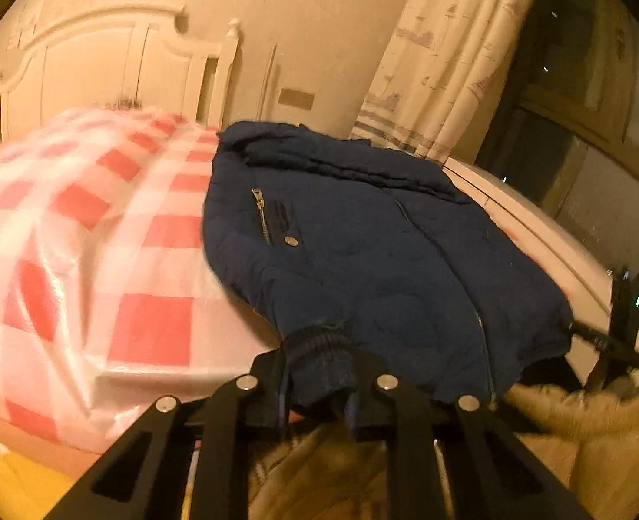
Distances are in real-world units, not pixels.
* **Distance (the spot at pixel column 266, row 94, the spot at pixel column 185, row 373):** 128.8 centimetres
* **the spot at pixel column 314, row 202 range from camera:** 29.3 centimetres
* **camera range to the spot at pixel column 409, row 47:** 82.8 centimetres
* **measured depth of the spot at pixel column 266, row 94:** 108.2 centimetres
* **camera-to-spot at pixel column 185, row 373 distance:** 12.8 centimetres
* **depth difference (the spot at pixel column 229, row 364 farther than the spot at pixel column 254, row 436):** 7.9 centimetres
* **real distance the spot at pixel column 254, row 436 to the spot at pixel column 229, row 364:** 8.6 centimetres
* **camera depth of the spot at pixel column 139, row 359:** 12.3 centimetres
